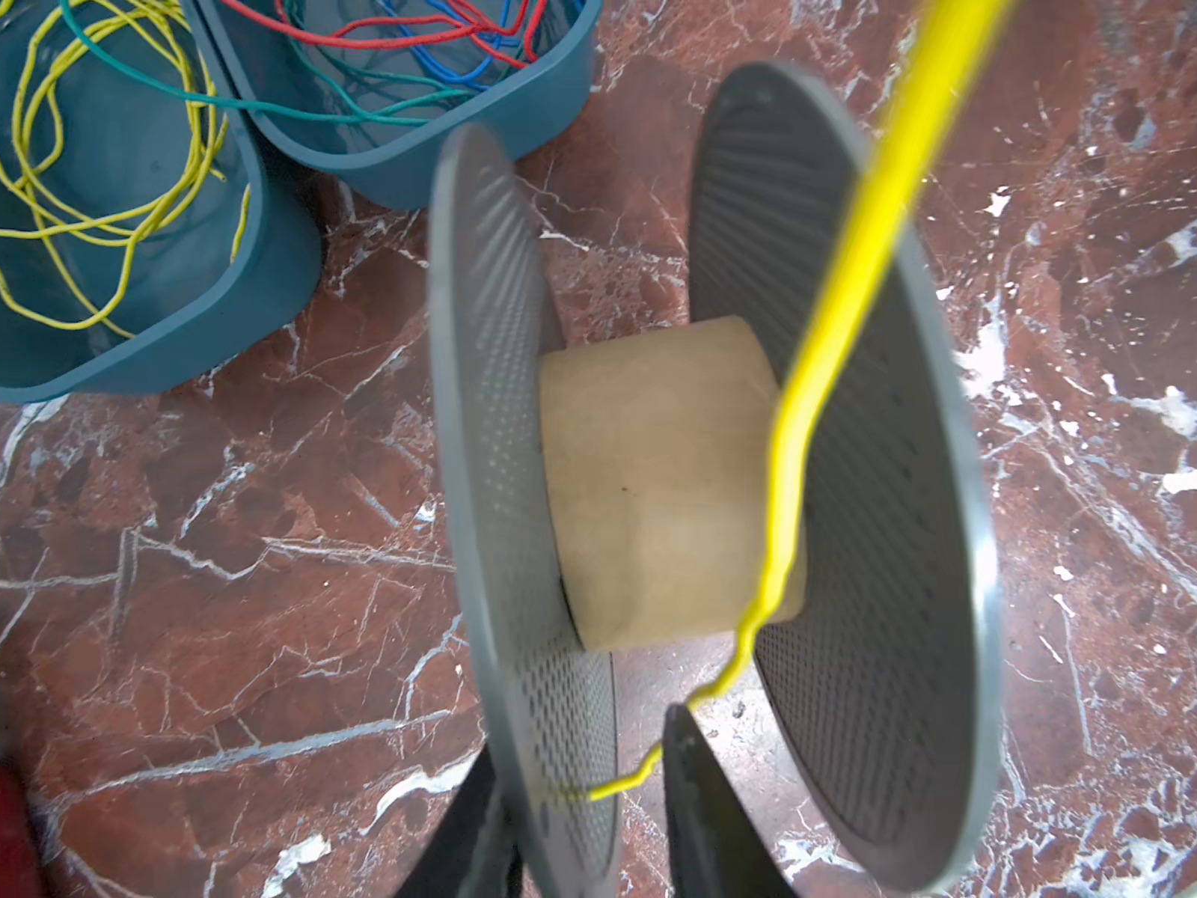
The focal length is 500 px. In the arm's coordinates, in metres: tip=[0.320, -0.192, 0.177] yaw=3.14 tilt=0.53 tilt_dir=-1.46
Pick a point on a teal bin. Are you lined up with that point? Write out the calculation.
Teal bin: pixel (204, 304)
Where the gripper would land: (614, 573)
Gap right in the picture ≈ -0.169 m
Gap up in the picture ≈ 0.115 m
Picture right, in the arm's axes = (cos(yaw), sin(yaw)) = (cos(3.14), sin(3.14)) = (-1.000, 0.002)
Picture up, in the arm's axes = (-sin(yaw), cos(yaw)) = (-0.002, -1.000)
Move = gap right × picture right + gap up × picture up = -0.169 × (-1.000, 0.002) + 0.115 × (-0.002, -1.000) = (0.169, -0.115) m
New position = tip + move = (0.320, -0.192) + (0.169, -0.115) = (0.489, -0.307) m
Distance to move = √(0.169² + (-0.115)²) = 0.204 m
Lined up (within 0.02 m)? 0.204 ≥ 0.02, so no
